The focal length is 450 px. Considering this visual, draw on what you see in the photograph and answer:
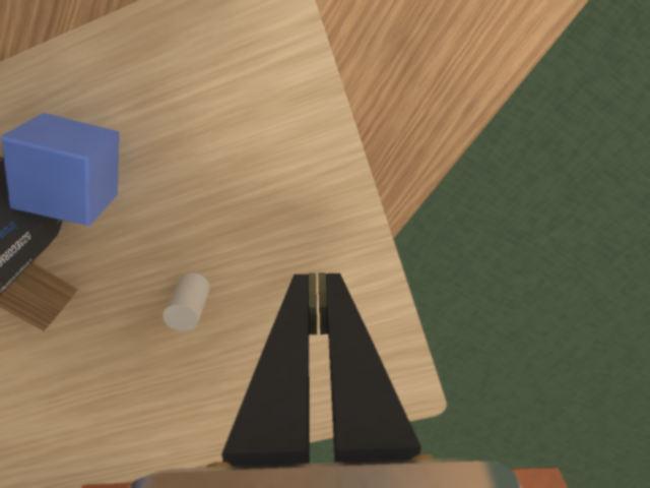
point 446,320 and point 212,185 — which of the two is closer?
point 212,185

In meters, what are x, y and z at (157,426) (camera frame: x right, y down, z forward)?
(-0.121, 0.132, 0.325)

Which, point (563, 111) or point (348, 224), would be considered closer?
point (348, 224)

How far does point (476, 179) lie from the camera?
1199 mm

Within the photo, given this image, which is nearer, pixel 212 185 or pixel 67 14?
pixel 67 14

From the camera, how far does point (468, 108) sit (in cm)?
20.1

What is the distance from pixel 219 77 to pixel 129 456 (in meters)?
0.298

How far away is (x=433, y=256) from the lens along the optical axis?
1334 millimetres

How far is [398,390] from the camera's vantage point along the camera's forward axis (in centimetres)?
30.2

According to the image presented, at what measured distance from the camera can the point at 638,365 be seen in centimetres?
157.5

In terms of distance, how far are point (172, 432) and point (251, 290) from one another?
0.150 m

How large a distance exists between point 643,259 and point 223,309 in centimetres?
146.7

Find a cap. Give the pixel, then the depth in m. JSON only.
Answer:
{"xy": [187, 302], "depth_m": 0.230}

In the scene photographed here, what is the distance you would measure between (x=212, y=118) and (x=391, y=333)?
161 millimetres

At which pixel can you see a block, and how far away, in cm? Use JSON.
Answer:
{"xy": [37, 296], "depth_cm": 23.8}

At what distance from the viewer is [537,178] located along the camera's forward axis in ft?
3.924

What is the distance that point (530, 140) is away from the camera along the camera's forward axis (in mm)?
1141

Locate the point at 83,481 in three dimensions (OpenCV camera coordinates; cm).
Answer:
(-19.5, 19.2, 36.4)

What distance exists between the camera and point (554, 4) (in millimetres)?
179
